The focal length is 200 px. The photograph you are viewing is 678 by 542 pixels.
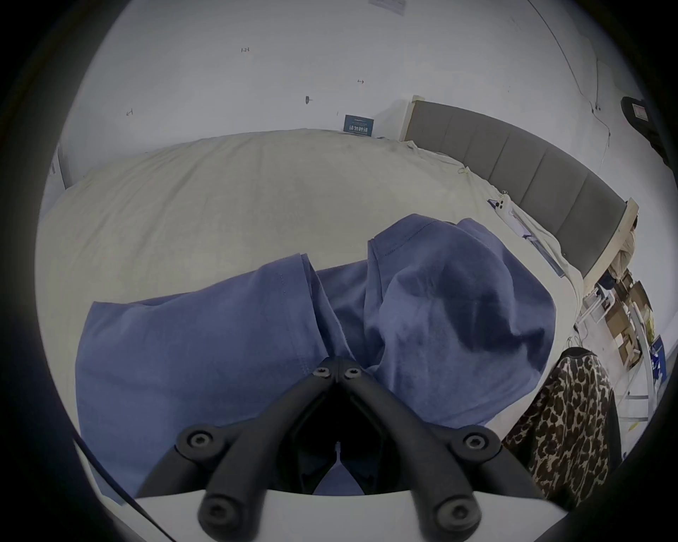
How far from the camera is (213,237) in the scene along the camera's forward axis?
19.2 centimetres

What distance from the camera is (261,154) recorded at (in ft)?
1.367

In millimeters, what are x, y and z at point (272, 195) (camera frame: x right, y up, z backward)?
(-98, 113, -271)

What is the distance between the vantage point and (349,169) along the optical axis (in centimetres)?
40.5

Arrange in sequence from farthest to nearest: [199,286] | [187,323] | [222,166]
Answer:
1. [222,166]
2. [199,286]
3. [187,323]

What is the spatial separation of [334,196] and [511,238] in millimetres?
412

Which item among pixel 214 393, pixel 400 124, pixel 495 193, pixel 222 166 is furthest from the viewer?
pixel 400 124

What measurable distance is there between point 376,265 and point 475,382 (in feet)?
0.404

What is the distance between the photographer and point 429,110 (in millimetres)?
736

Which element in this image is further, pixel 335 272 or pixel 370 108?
pixel 370 108

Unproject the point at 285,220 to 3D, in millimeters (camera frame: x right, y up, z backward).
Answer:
(-66, 63, -235)

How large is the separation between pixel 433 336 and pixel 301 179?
1.050 ft

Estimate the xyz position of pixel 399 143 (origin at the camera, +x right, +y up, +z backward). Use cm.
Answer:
(30.6, 66.0, -86.0)

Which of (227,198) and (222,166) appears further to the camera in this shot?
(222,166)

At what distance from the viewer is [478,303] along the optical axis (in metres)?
0.124

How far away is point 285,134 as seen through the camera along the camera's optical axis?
670 millimetres

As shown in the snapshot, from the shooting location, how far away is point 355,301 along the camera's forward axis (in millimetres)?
154

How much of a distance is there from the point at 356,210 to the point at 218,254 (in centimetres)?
19.2

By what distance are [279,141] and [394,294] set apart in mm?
639

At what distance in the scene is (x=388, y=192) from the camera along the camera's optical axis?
1.140ft

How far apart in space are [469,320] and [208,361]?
7.36 inches

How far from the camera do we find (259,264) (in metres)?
0.180

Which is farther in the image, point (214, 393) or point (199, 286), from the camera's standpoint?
point (199, 286)
